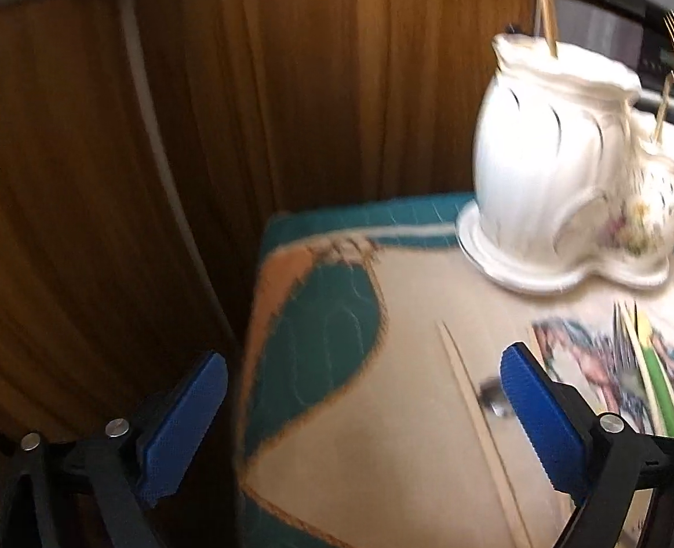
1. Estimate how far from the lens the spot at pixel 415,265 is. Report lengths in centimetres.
around 24.3 centimetres
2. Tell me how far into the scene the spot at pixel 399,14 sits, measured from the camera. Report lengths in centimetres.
around 30.7 centimetres
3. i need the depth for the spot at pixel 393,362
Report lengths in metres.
around 0.193 metres
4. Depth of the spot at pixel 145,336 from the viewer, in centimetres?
around 34.5 centimetres
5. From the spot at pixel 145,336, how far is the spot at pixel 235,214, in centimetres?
around 21.1 centimetres
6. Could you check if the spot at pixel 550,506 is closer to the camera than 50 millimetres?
no
